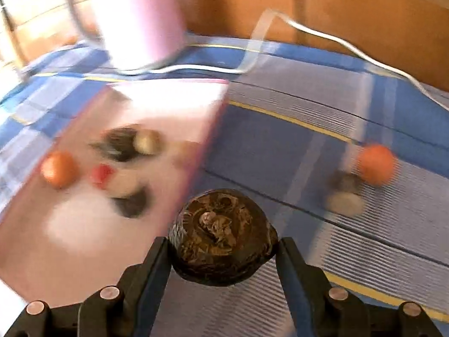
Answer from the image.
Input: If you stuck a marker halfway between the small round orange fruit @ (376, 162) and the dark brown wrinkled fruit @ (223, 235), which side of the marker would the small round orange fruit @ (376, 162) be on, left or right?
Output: right
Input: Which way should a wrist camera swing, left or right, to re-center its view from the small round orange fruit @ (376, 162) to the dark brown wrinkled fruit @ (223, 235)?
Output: left
